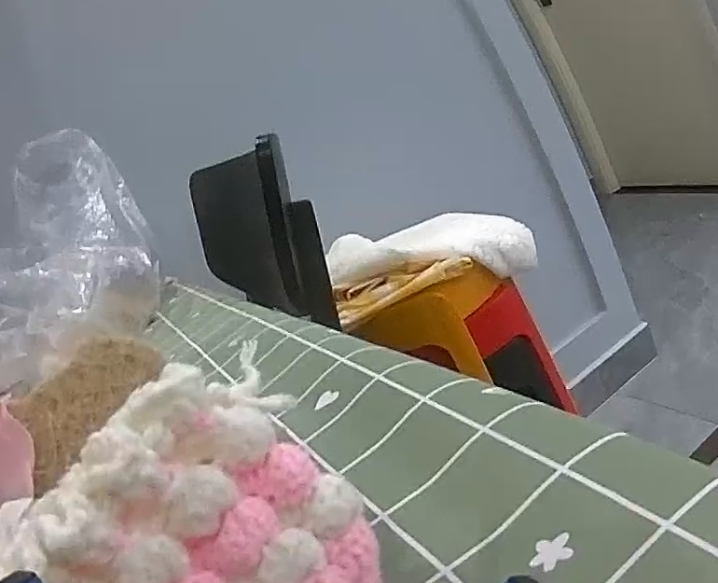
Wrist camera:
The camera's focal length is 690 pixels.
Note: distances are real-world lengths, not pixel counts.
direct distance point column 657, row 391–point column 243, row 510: 155.4 cm.
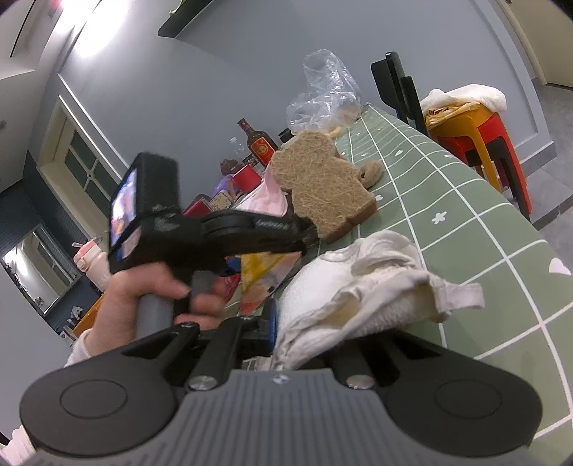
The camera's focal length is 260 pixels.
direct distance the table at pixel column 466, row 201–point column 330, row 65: 95.0 cm.
